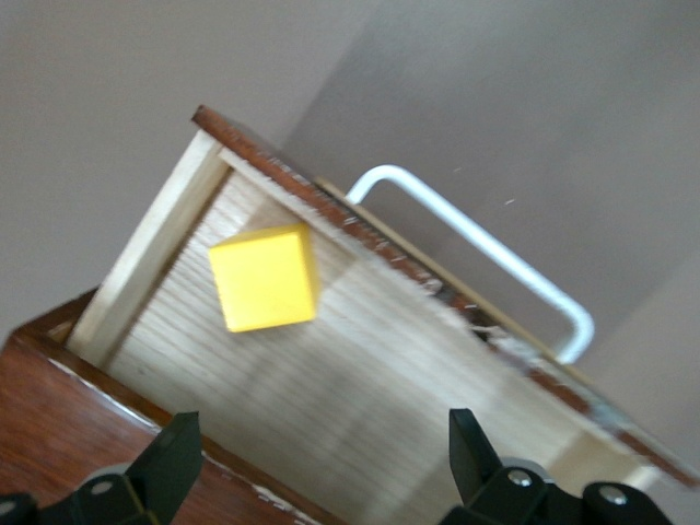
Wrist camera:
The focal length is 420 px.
What distance separates pixel [528, 300] from pixel [419, 318]? Give it in mm. Roughly is fine. Digits only.
=> 164
From where this photo was taken, how far away is pixel [55, 47]? Give it in mm. Roughly is fine. Digits only.
=> 353
how far away is pixel [470, 46] from the camera in this shot
Give it in mm. Roughly is fine. Digits only.
=> 338
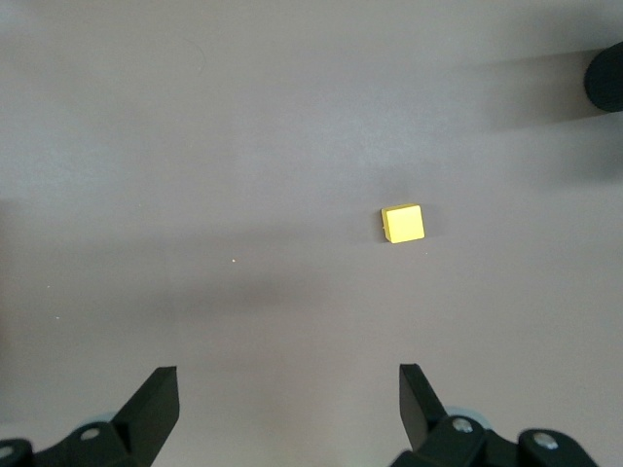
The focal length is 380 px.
What distance separates pixel [602, 223] from pixel [492, 443]? Give it in mm. Roughly is fine. Digits only.
=> 635
From where this photo was taken, how far away is pixel [430, 348]? Give it in mm. Roughly is fine. Digits only.
=> 620
how far away is pixel [313, 356] from the camera in this shot
Give it in mm. Roughly is fine. Digits only.
=> 624
